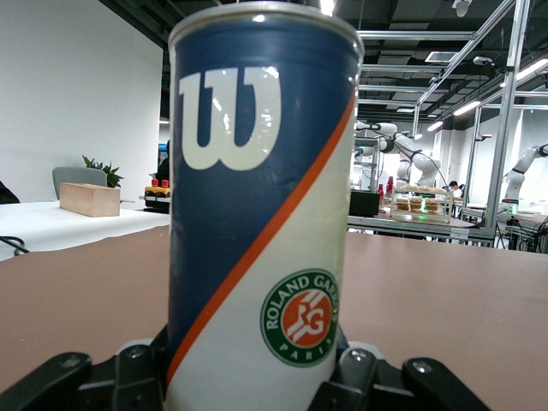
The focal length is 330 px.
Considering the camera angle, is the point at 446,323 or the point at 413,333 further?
the point at 446,323

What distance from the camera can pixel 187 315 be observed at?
0.105m

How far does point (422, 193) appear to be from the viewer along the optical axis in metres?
1.929

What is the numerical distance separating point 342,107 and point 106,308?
37.5cm

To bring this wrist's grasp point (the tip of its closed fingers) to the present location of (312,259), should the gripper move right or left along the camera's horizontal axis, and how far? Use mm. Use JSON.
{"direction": "right", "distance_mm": 21}

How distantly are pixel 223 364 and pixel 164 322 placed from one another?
0.283 meters

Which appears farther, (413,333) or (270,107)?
(413,333)

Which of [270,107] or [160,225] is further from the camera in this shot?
[160,225]

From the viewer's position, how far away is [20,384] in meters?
0.096

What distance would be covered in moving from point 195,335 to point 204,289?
15mm

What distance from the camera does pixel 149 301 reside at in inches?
15.87

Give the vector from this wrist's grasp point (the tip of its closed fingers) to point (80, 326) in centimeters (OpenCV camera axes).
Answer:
(-18.4, 5.4, 16.3)

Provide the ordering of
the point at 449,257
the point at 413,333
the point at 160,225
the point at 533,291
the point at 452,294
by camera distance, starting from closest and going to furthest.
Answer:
the point at 413,333
the point at 452,294
the point at 533,291
the point at 449,257
the point at 160,225

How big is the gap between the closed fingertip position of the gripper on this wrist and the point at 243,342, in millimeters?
69

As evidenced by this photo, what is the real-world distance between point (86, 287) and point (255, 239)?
0.424 m

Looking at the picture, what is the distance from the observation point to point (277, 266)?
98mm

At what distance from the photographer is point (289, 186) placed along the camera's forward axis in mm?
96

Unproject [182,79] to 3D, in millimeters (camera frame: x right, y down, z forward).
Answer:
(-29, -40, 101)

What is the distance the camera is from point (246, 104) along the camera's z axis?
9.3cm

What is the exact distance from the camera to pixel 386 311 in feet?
1.440

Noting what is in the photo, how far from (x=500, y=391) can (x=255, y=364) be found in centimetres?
28.4

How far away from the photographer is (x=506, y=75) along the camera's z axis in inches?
59.73

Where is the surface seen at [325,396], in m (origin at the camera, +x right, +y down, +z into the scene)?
(0.013, 0.049, 0.086)

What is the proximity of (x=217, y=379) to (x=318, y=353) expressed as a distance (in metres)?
0.033

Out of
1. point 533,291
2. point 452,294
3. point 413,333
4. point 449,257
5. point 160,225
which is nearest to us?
point 413,333

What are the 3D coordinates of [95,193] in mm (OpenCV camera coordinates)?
(-585, -49, 1065)

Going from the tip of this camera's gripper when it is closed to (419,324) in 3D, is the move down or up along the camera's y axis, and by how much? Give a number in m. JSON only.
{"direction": "down", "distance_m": 0.078}
